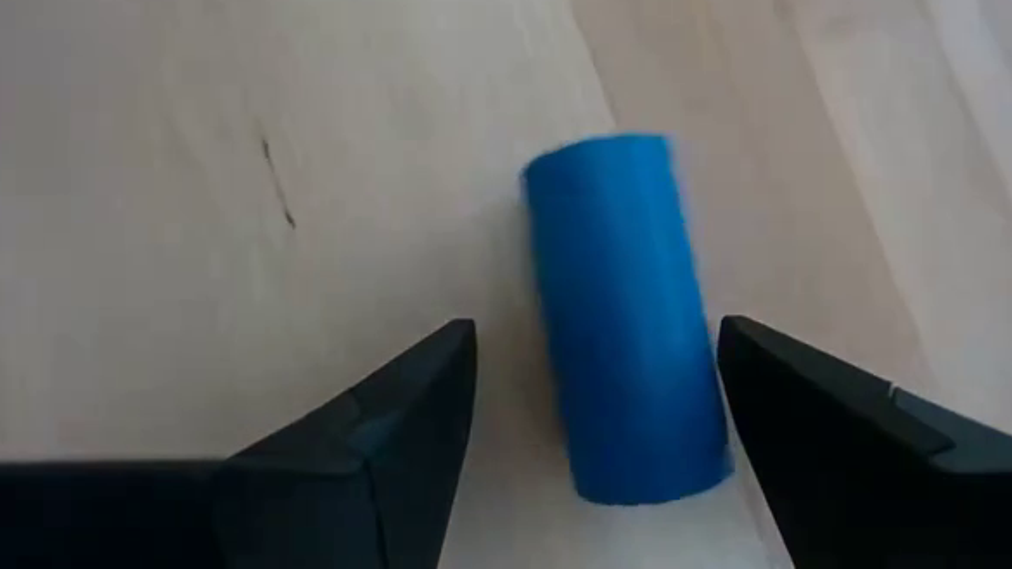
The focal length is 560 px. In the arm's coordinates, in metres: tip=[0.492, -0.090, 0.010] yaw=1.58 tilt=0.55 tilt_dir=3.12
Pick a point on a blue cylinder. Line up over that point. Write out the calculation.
Blue cylinder: at (621, 313)
Spot straight below the gripper: (593, 348)
Gap right in the picture ≈ 0.003 m
Gap up in the picture ≈ 0.005 m
Picture right, in the arm's axes = (cos(yaw), sin(yaw)) = (cos(1.58), sin(1.58)) = (-0.009, 1.000)
Picture up, in the arm's axes = (-sin(yaw), cos(yaw)) = (-1.000, -0.009)
Move = gap right × picture right + gap up × picture up = 0.003 × (-0.009, 1.000) + 0.005 × (-1.000, -0.009) = (-0.005, 0.003) m
New position = tip + move = (0.492, -0.090) + (-0.005, 0.003) = (0.487, -0.087) m
Distance to move = √((-0.005)² + 0.003²) = 0.006 m
Already lined up (within 0.02 m)? 0.006 < 0.02, so yes
